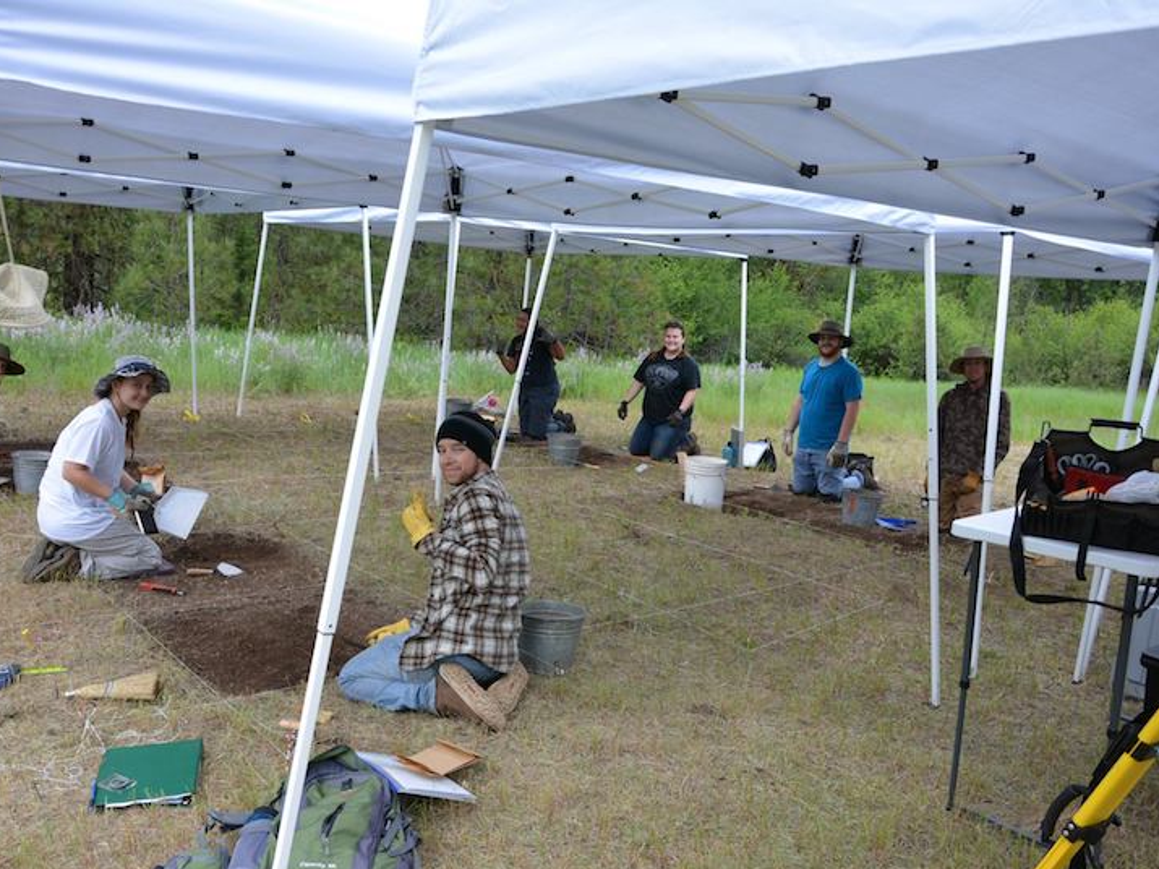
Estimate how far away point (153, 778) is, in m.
3.035
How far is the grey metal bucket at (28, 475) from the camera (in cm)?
656.2
